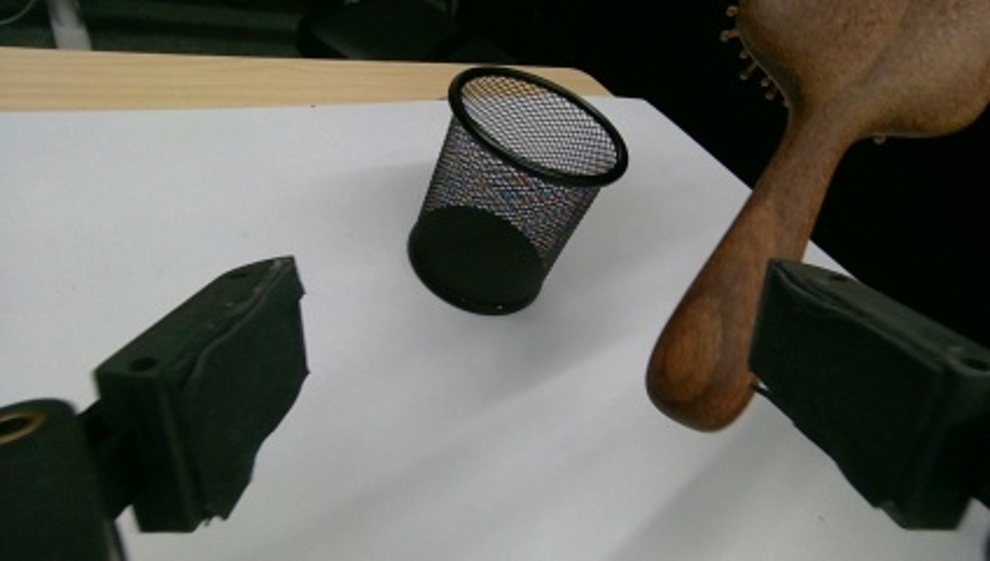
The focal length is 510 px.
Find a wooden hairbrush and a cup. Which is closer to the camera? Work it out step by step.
Wooden hairbrush: pixel (874, 64), depth ≈ 15.0 cm
Cup: pixel (500, 171), depth ≈ 21.5 cm
Comparison: 15.0 < 21.5
Closer: wooden hairbrush
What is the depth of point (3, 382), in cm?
17.7
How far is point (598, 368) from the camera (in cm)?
28.2
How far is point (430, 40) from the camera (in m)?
1.004
